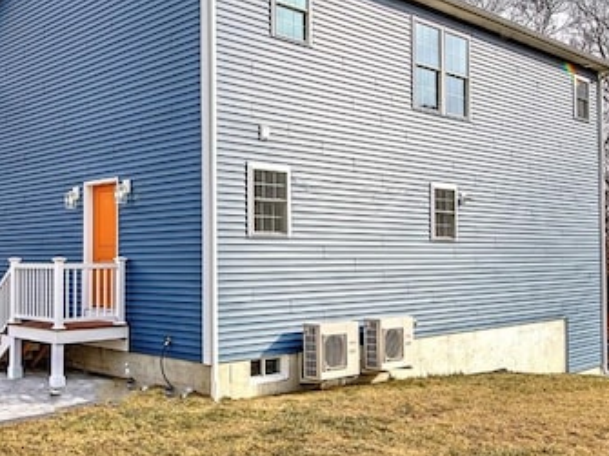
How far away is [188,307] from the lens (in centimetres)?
812

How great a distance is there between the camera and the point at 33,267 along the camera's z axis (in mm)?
8761

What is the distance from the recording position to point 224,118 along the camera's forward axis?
8.15 m

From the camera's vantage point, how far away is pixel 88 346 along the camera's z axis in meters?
9.55

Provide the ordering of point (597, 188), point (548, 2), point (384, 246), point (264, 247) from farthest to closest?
point (548, 2) > point (597, 188) > point (384, 246) > point (264, 247)

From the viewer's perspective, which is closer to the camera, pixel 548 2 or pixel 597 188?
pixel 597 188

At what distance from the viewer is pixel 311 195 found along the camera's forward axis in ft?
30.5

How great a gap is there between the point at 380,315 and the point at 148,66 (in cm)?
486

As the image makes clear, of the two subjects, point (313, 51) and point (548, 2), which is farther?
point (548, 2)

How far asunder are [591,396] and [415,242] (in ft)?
10.8

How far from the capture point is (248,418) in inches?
272

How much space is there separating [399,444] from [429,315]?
17.4ft

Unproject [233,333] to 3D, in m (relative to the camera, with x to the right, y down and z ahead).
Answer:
(-0.86, 1.26, 8.09)

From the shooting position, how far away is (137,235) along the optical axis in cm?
886

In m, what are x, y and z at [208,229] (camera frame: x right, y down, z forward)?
(-1.14, 0.02, 7.93)

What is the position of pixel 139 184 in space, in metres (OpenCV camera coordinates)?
(-2.20, -0.58, 8.88)

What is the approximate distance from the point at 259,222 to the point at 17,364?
12.8ft

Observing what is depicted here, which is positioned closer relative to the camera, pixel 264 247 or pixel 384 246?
pixel 264 247

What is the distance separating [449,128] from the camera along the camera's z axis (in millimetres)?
11977

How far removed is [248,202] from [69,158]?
11.0 ft

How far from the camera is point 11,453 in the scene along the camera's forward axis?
5457 millimetres

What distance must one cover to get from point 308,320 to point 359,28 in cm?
439

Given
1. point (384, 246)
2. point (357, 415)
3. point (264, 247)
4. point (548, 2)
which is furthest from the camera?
point (548, 2)
